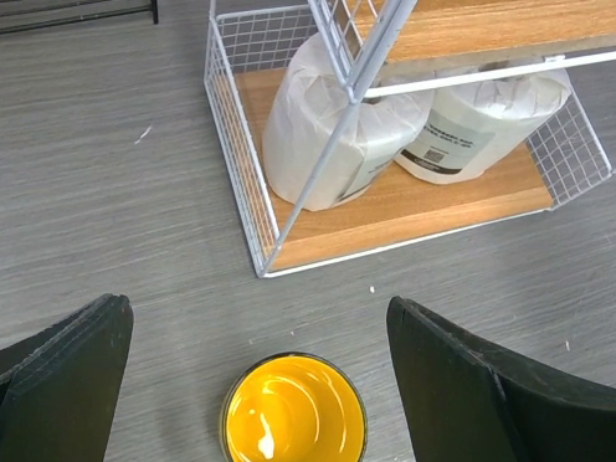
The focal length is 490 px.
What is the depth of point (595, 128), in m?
0.52
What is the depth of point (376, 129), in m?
0.32
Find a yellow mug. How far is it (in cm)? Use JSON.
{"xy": [294, 421], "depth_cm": 35.0}
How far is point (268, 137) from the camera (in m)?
0.38
